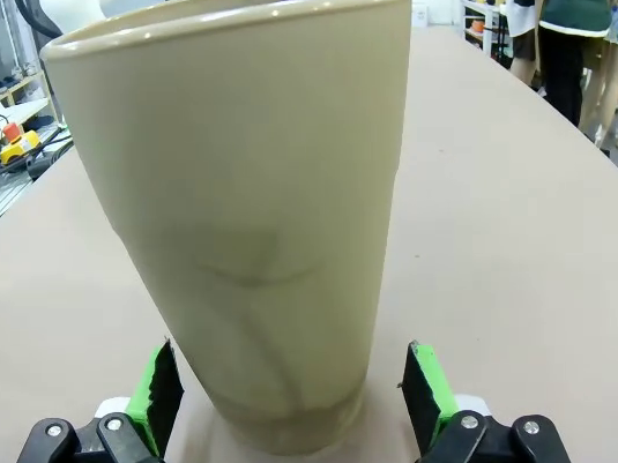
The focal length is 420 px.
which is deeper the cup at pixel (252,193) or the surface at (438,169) The surface at (438,169)
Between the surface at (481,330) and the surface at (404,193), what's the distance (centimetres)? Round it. 13 centimeters
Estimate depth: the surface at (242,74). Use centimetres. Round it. 6 centimeters
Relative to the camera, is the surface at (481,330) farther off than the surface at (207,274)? Yes
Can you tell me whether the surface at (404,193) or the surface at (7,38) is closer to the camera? The surface at (404,193)
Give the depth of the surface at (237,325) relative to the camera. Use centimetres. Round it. 10 centimeters
